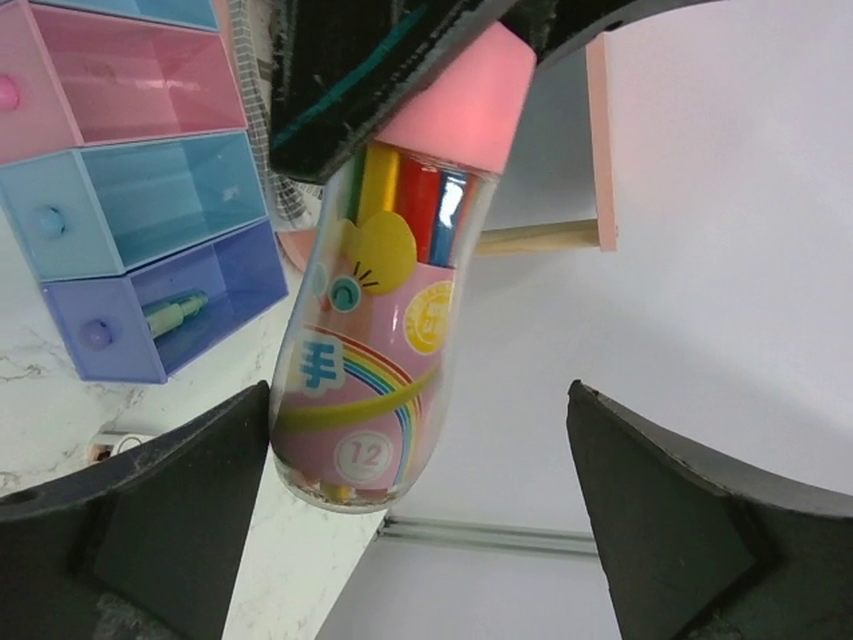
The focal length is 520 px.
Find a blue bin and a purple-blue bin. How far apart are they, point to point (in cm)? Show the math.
Blue bin: pixel (93, 212), depth ~ 30.2 cm
Purple-blue bin: pixel (99, 314), depth ~ 33.4 cm
Difference across the image ~ 6.1 cm
Depth difference = 33.4 - 30.2 = 3.2 cm
Distance = sqrt(difference across the image**2 + depth difference**2) = sqrt(6.1**2 + 3.2**2) = 6.9 cm
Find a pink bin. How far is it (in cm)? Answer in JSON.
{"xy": [87, 79], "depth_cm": 37.6}
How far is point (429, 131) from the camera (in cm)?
10.7
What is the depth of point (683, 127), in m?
0.57
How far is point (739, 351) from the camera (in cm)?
62.7
